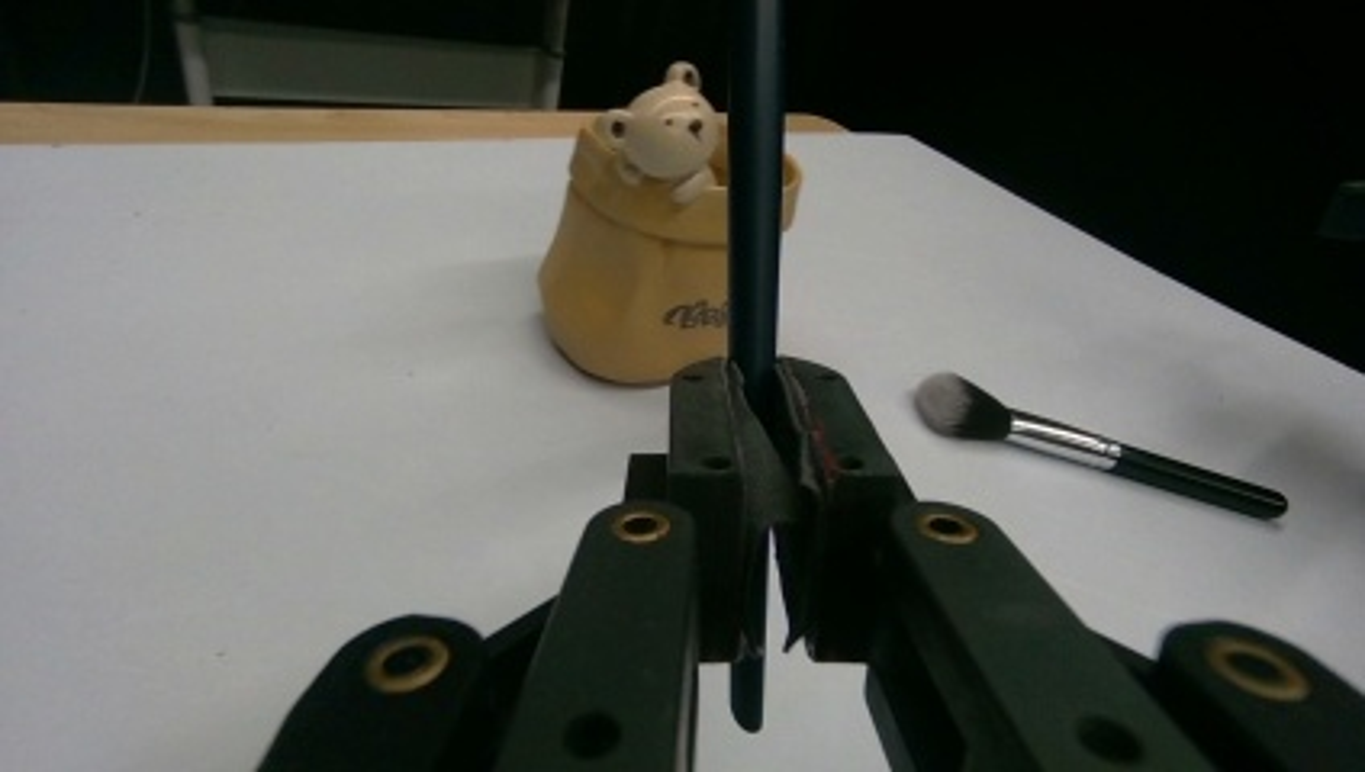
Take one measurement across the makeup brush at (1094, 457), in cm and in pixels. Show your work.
Physical size ≈ 14.6 cm
Edge pixels: (916, 393), (1254, 516)
Apparent size = √((1254 - 916)² + (516 - 393)²) = 360 px
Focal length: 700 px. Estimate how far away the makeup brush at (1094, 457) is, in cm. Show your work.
Distance = focal length × physical size / apparent size = 700 × 14.6 / 360 = 28.4 cm
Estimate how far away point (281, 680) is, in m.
0.145
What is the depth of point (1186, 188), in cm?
90.1
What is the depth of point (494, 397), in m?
0.231
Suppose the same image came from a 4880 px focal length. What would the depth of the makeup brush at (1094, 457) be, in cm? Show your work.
Distance = focal length × physical size / apparent size = 4880 × 14.6 / 360 = 197.9 cm
